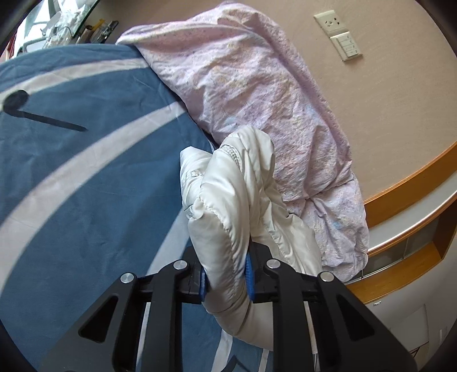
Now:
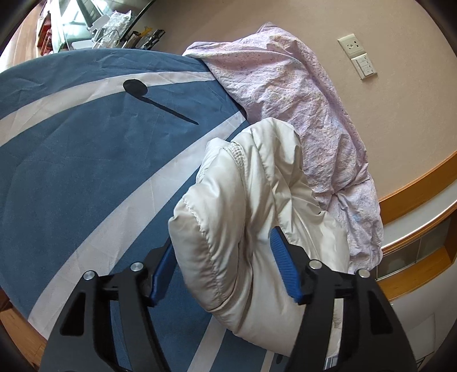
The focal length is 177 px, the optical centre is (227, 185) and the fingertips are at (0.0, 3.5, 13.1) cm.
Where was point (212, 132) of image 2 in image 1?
[108, 137]
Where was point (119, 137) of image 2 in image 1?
out of view
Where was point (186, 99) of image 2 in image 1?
[80, 98]
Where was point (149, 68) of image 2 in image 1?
[44, 69]
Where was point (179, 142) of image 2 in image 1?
[45, 166]
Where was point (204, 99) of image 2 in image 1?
[114, 93]
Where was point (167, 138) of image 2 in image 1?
[30, 163]
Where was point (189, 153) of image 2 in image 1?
[57, 179]
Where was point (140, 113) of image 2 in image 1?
[8, 135]
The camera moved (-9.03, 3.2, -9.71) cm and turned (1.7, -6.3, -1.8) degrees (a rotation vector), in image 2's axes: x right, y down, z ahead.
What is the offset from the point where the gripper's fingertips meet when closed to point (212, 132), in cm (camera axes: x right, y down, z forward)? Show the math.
Same point in image 1: (108, 137)
Lens distortion: too large to triangulate
Depth ≈ 27.7 cm
Right of the camera ≈ -2.5 cm
Down from the camera ≈ -8.7 cm
Offset = (right, down, depth) − fingertips = (-2.5, -8.7, 27.7) − (0.0, 3.5, 13.1) = (-2.5, -12.2, 14.6) cm
Between the fingers? no
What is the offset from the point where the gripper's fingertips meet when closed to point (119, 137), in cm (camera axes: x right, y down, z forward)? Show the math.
Same point in image 1: out of view, so can't triangulate
Depth ≈ 13.8 cm
Right of the camera ≈ -10.1 cm
Down from the camera ≈ -4.5 cm
Offset = (right, down, depth) − fingertips = (-10.1, -4.5, 13.8) − (0.0, 3.5, 13.1) = (-10.1, -8.0, 0.7) cm
Between the fingers? no
